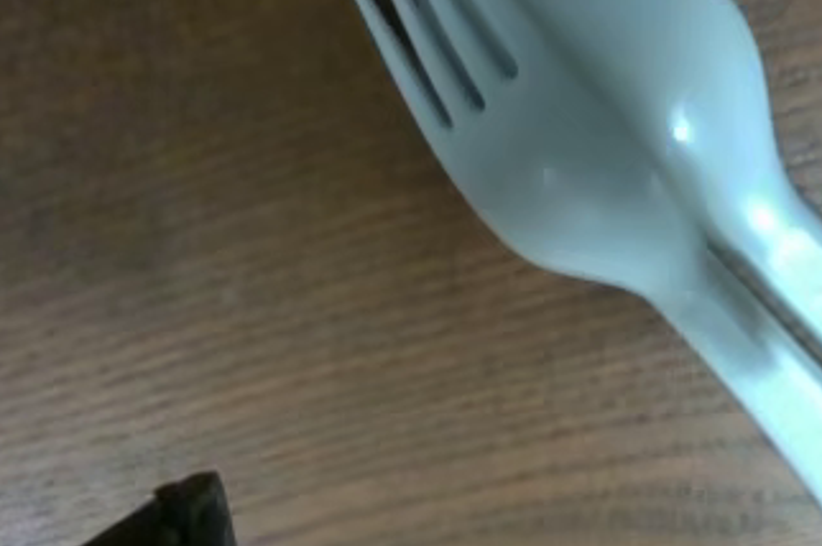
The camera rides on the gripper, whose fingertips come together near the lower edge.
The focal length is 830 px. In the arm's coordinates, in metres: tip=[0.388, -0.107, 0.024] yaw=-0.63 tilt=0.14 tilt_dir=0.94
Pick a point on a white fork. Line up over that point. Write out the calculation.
White fork: pixel (547, 164)
Where the gripper would land: (536, 389)
Gap right in the picture ≈ 0.001 m
Gap up in the picture ≈ 0.037 m
Picture right, in the arm's axes = (cos(yaw), sin(yaw)) = (cos(-0.63), sin(-0.63)) = (0.808, -0.589)
Picture up, in the arm's axes = (-sin(yaw), cos(yaw)) = (0.589, 0.808)
Move = gap right × picture right + gap up × picture up = 0.001 × (0.808, -0.589) + 0.037 × (0.589, 0.808) = (0.023, 0.029) m
New position = tip + move = (0.388, -0.107) + (0.023, 0.029) = (0.411, -0.078) m
Length of the move = √(0.023² + 0.029²) = 0.037 m
Lined up before the move (within 0.02 m)? 0.037 ≥ 0.02, so no
